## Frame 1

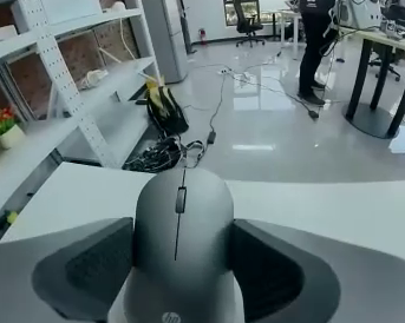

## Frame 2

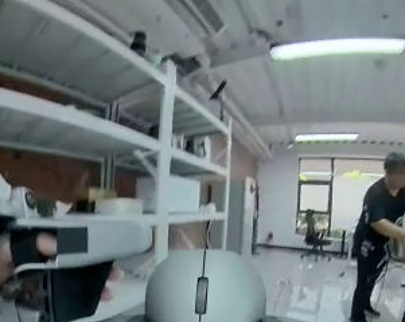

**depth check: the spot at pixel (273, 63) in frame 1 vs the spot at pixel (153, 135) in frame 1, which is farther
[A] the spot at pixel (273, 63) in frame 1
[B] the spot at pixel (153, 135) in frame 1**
[A]

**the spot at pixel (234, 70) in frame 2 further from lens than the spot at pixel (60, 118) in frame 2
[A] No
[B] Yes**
[B]

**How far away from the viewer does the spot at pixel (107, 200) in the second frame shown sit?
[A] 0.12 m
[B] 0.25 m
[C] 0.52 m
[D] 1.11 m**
[D]

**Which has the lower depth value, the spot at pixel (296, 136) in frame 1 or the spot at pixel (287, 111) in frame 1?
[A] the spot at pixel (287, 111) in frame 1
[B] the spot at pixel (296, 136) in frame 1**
[B]

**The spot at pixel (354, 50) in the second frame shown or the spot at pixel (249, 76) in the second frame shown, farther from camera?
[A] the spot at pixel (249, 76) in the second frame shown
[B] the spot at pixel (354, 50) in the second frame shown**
[A]

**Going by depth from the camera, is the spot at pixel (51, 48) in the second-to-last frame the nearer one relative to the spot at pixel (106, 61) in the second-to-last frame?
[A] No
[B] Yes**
[B]

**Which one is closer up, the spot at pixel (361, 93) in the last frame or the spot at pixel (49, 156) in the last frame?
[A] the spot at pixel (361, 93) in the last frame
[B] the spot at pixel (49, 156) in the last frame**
[B]

